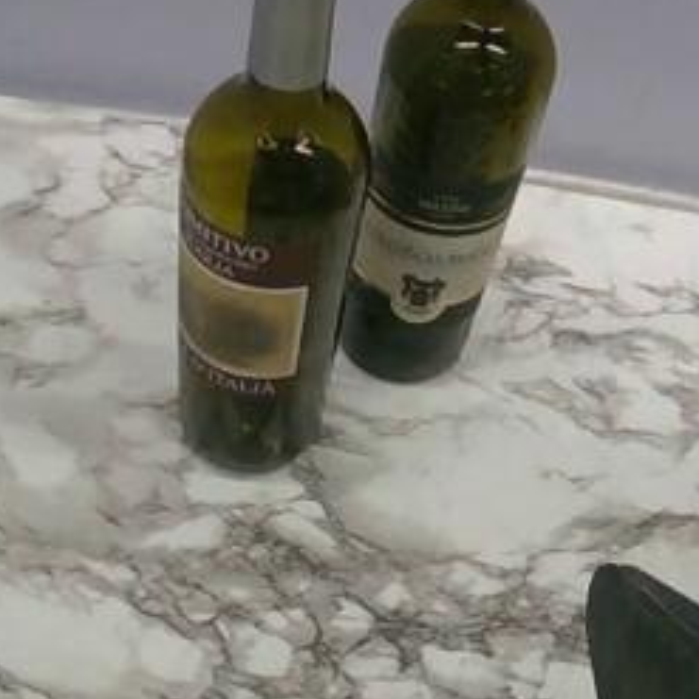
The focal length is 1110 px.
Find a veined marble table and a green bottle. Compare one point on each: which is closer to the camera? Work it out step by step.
Veined marble table: at (244, 607), depth ~ 52.5 cm
Green bottle: at (267, 182), depth ~ 40.8 cm
Depths: 40.8 < 52.5
Closer to the camera: green bottle
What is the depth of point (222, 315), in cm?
46.3
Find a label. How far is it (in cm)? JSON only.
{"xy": [253, 309], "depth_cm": 45.3}
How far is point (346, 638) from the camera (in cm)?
52.2
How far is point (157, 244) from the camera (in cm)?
64.4
